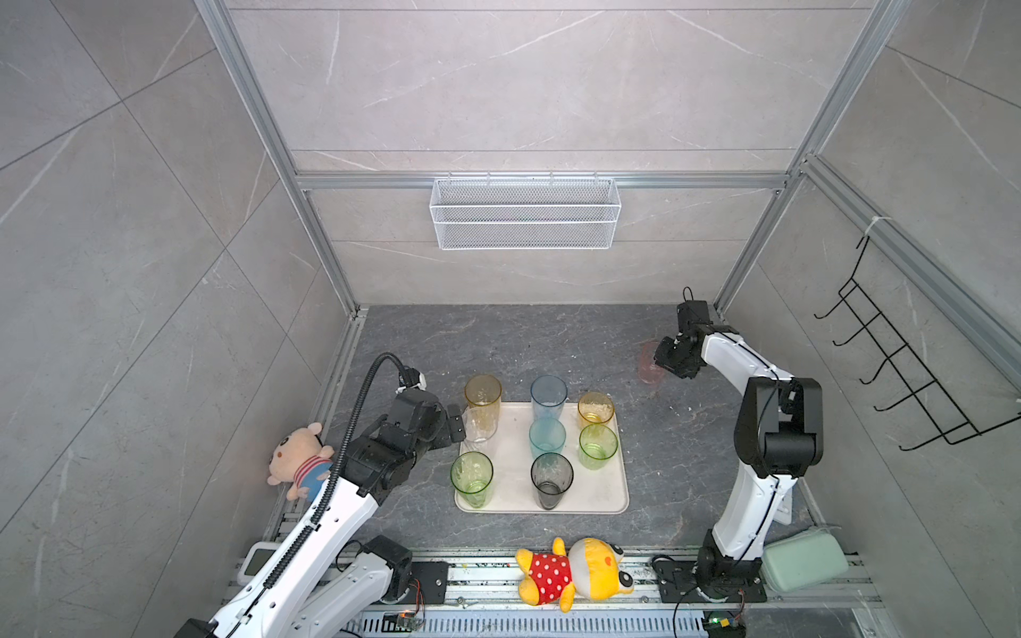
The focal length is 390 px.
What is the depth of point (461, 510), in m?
0.832
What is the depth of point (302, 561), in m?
0.428
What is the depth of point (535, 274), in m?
1.181
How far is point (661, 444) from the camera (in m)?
0.939
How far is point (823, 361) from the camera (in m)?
0.885
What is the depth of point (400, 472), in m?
0.524
